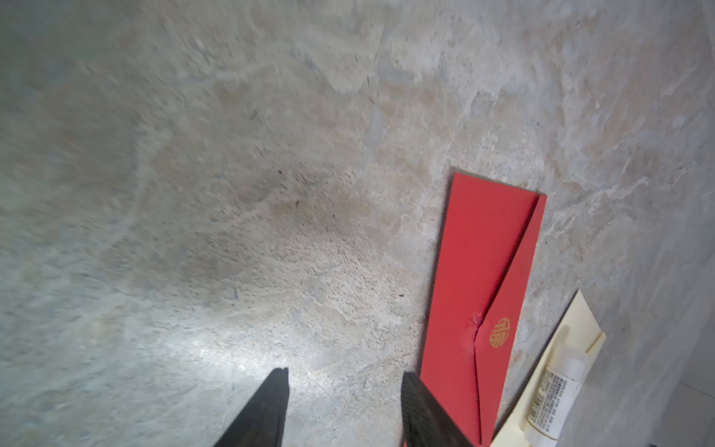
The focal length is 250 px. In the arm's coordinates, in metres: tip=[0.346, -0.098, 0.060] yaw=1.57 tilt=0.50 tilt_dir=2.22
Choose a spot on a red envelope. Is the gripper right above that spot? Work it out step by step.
Red envelope: at (479, 289)
Spot straight below the gripper: (305, 319)
Offset right in the picture ≈ 0.137 m
Offset up in the picture ≈ -0.003 m
Picture right, in the arm's axes = (cos(yaw), sin(yaw)) = (cos(1.57), sin(1.57)) = (0.001, 1.000)
Picture up, in the arm's axes = (-sin(yaw), cos(yaw)) = (-1.000, 0.001)
Move = offset right × picture right + offset up × picture up = 0.137 × (0.001, 1.000) + (-0.003) × (-1.000, 0.001) = (0.003, 0.137) m
Target = tip + move = (0.346, -0.098) + (0.003, 0.137) = (0.349, 0.039) m
Distance to move = √(0.003² + 0.137²) = 0.137 m
Lined up (within 0.02 m)? 0.137 ≥ 0.02, so no
